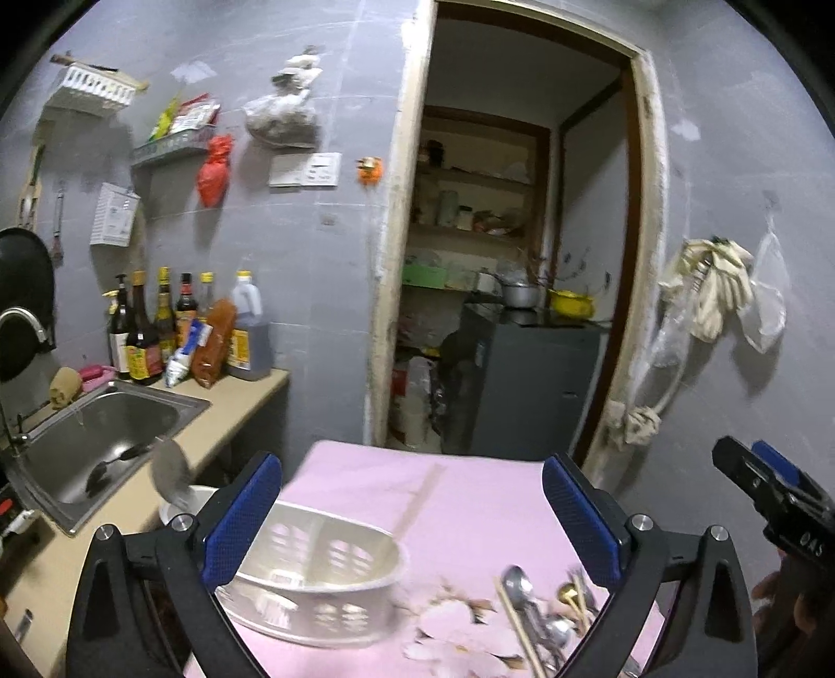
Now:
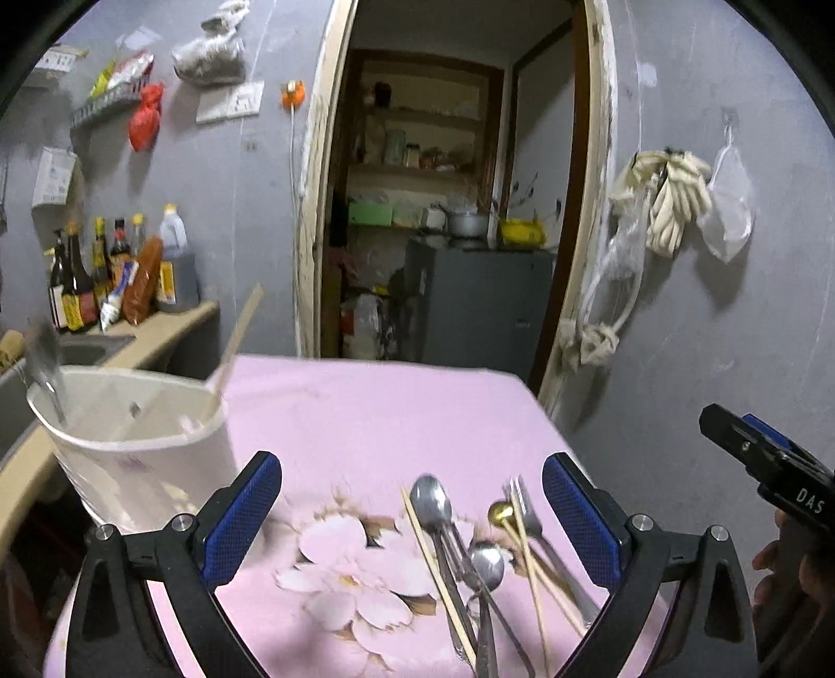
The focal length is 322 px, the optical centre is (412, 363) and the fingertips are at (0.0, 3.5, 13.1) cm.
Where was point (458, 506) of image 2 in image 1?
[537, 589]
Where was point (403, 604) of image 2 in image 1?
[501, 663]
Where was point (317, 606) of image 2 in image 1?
[439, 669]
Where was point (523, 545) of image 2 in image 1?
[583, 616]
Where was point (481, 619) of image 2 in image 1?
[555, 670]
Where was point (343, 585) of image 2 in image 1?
[456, 653]
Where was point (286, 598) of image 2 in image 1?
[411, 666]
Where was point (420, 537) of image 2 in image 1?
[511, 614]
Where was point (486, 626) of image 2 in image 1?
[557, 672]
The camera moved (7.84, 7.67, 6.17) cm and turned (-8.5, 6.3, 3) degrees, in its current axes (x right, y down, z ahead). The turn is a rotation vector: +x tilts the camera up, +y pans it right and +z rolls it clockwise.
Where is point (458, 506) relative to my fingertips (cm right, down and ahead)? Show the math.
Same point in image 1: (537, 589)
Lens distortion: too large to triangulate
Estimated depth ≈ 26.6 cm
Right of the camera ≈ 4.1 cm
Down from the camera ≈ 12.8 cm
From the fingertips = (right, down, depth) − fingertips = (4.1, 12.8, 26.6) − (0.0, 3.5, 13.1) = (4.1, 9.3, 13.5) cm
Between the fingers? no
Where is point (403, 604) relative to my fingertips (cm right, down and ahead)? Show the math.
Same point in image 1: (501, 663)
Lens distortion: too large to triangulate
Estimated depth ≈ 17.3 cm
Right of the camera ≈ -0.6 cm
Down from the camera ≈ 16.4 cm
From the fingertips = (right, down, depth) − fingertips = (-0.6, 16.4, 17.3) − (0.0, 3.5, 13.1) = (-0.6, 12.9, 4.2) cm
Between the fingers? no
